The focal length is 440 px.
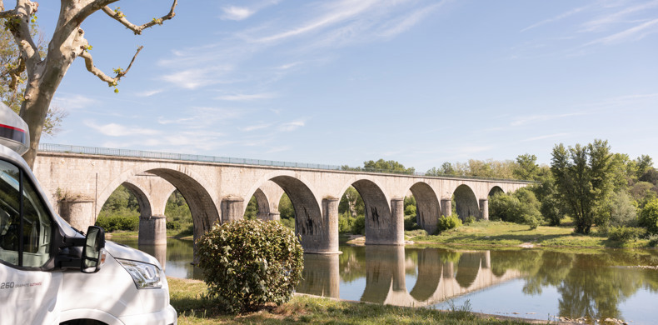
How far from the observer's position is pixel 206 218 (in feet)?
86.8

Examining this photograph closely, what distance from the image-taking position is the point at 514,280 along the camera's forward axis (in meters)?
19.9

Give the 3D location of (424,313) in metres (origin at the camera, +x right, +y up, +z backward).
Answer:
(1.77, -2.81, -8.22)

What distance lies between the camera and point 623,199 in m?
36.1

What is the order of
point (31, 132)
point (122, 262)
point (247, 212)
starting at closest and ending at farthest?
point (122, 262)
point (31, 132)
point (247, 212)

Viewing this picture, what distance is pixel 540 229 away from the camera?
136 ft

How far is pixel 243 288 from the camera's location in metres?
7.50

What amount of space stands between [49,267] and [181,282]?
9560mm

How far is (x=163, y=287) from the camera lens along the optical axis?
3953mm

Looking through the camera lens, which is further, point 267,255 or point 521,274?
point 521,274

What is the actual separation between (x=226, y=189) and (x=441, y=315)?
19883 millimetres

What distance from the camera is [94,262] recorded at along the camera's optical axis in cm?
322

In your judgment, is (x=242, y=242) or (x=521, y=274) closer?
(x=242, y=242)

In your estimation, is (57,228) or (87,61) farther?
(87,61)

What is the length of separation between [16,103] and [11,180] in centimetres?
1500

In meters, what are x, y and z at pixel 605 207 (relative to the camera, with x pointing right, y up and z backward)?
(22.17, -3.58, -35.50)

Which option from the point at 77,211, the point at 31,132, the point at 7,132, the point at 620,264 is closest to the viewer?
the point at 7,132

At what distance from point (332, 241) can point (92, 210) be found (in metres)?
16.5

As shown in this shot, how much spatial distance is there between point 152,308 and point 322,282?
16.6 metres

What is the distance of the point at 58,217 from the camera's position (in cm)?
327

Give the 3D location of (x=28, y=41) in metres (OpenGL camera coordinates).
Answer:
(-5.27, 2.13, -7.76)

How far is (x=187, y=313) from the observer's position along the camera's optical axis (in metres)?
7.57

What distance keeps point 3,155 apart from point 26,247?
614mm
